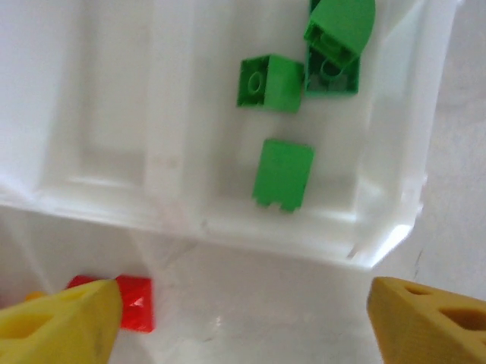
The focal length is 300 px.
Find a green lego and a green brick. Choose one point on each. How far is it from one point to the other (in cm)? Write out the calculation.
Green lego: pixel (285, 161), depth ≈ 18.1 cm
Green brick: pixel (339, 26), depth ≈ 14.5 cm
Gap in the image plane ≈ 6.7 cm
Depth gap = 18.1 - 14.5 = 3.6 cm
Total distance = sqrt(gap in the image plane^2 + depth gap^2) = sqrt(6.7^2 + 3.6^2) = 7.6 cm
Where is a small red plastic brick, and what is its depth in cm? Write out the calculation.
Pixel: (135, 288)
Edges: (133, 277), (137, 330)
Span in pixels = sqrt((137 - 133)^2 + (330 - 277)^2) = 53 px
True span ≈ 4.2 cm
Distance from the camera = focal length * true span / span in pixels = 300 * 4.2 / 53 = 23.8 cm
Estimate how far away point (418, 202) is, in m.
0.129
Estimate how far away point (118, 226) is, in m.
0.252
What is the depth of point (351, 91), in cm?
17.8
